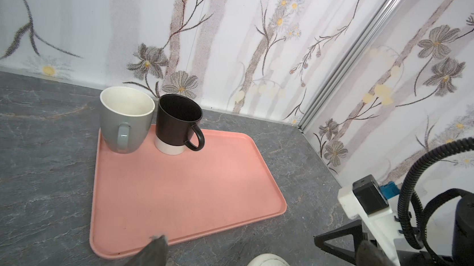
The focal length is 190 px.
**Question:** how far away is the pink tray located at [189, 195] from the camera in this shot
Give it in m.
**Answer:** Its depth is about 0.383 meters.

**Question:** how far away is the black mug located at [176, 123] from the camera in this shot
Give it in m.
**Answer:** Its depth is about 0.374 meters.

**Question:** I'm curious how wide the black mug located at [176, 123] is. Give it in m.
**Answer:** Maybe 0.082 meters.

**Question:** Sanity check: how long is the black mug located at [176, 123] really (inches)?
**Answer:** Roughly 4.8 inches at its longest.

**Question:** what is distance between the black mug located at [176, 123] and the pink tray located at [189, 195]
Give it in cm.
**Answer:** approx 13.8 centimeters

